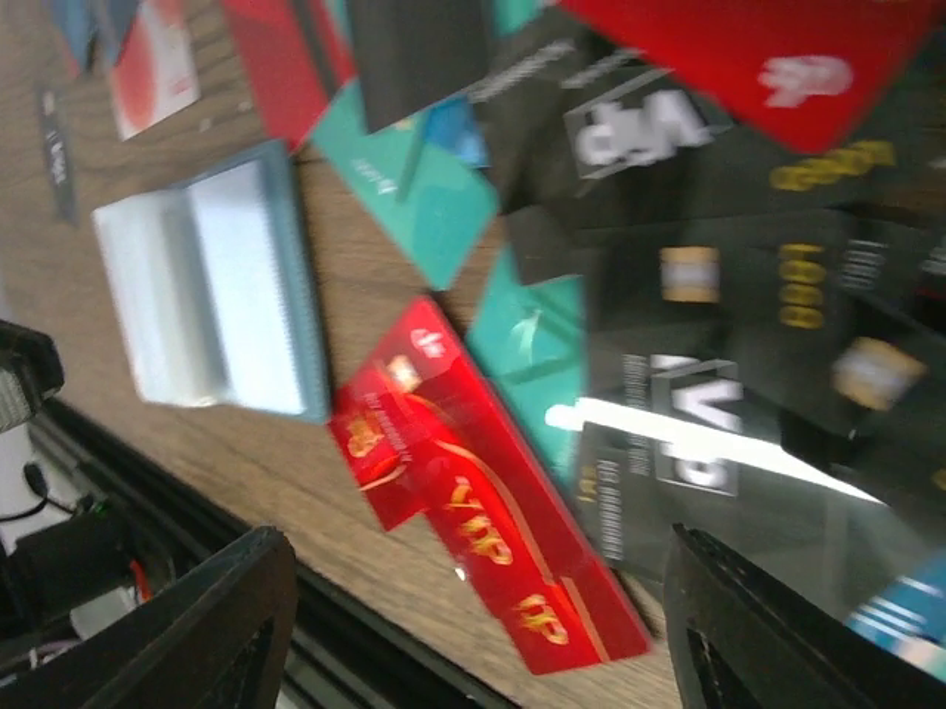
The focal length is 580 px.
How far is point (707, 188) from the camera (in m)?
0.11
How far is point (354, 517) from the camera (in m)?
0.23
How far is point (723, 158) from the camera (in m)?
0.11
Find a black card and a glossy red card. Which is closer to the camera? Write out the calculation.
Black card: pixel (61, 173), depth ~ 36.7 cm
Glossy red card: pixel (422, 398), depth ~ 18.3 cm
Comparison: 18.3 < 36.7
Answer: glossy red card
